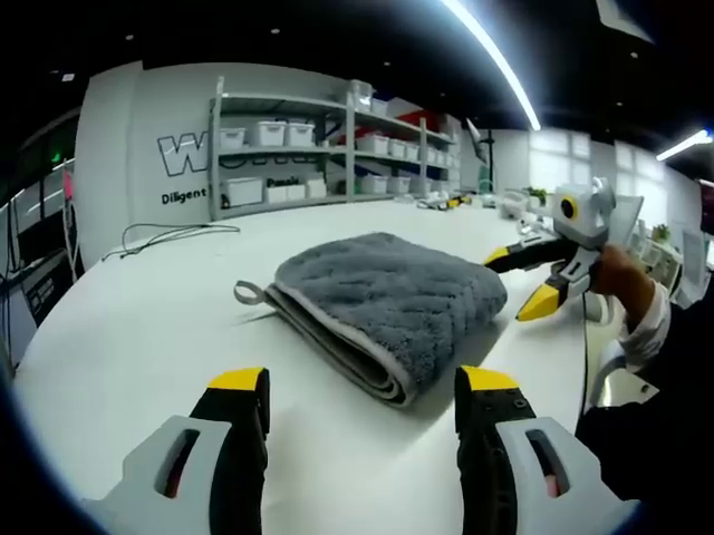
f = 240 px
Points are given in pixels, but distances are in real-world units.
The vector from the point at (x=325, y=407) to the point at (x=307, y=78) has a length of 358.7 centimeters.
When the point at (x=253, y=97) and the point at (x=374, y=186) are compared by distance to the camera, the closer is the point at (x=253, y=97).
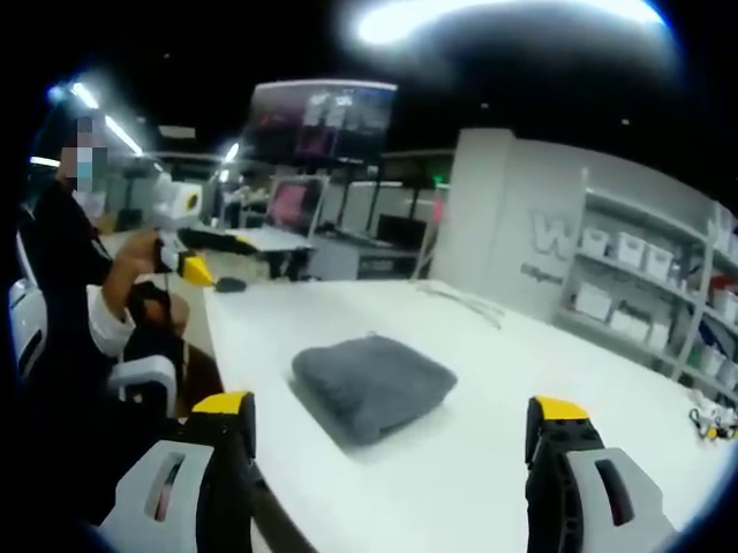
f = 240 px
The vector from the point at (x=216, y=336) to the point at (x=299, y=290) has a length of 37.3 centimeters.
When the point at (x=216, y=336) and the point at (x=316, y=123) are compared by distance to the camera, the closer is the point at (x=216, y=336).
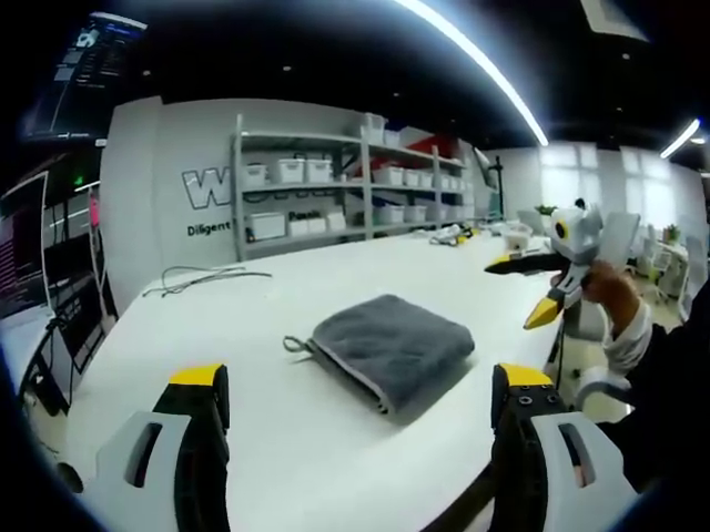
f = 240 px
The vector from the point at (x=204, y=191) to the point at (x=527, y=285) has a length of 293.7 centimeters.
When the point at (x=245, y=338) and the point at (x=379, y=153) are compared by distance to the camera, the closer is the point at (x=245, y=338).
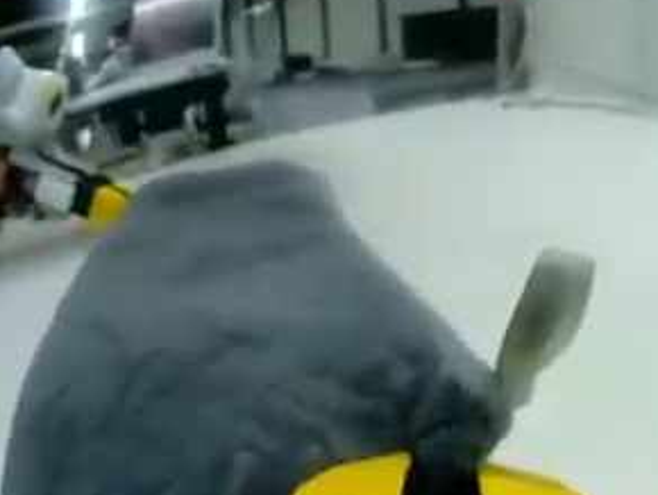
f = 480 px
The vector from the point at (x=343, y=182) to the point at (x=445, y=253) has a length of 20.0 centimeters.
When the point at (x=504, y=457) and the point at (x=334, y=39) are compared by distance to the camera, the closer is the point at (x=504, y=457).
